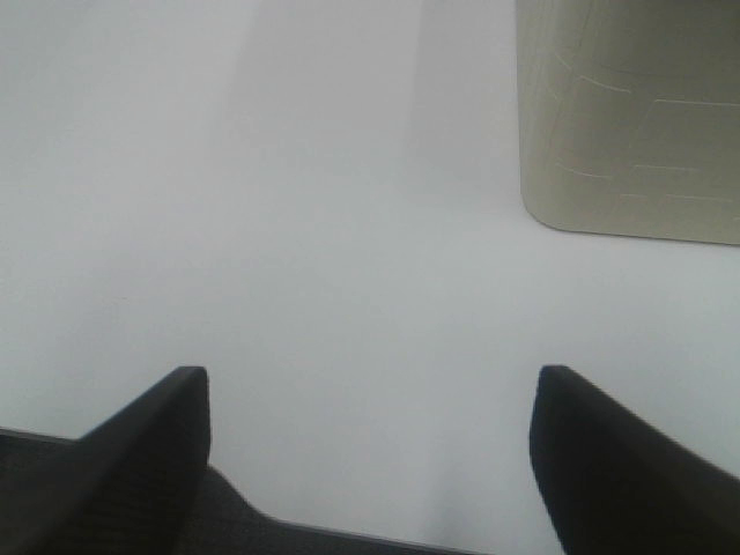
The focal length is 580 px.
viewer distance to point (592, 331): 14.0 inches.
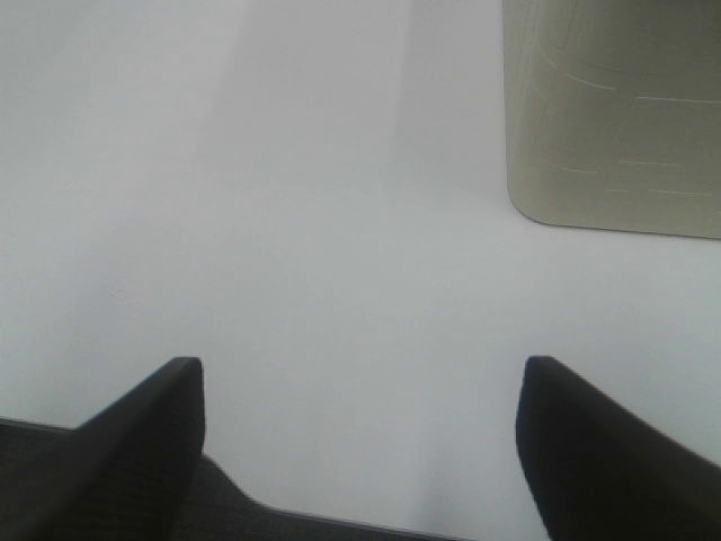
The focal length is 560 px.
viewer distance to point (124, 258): 15.1 inches.
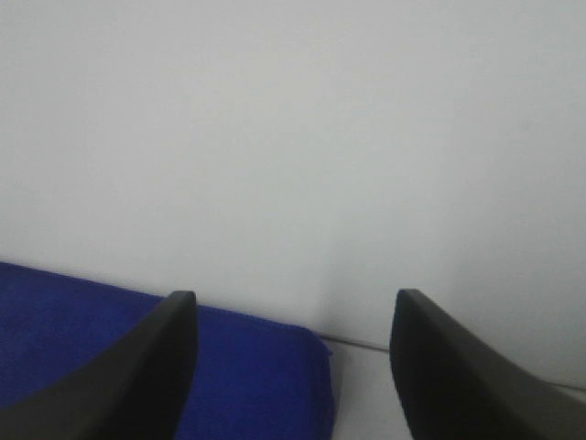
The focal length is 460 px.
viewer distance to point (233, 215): 9.1 inches.
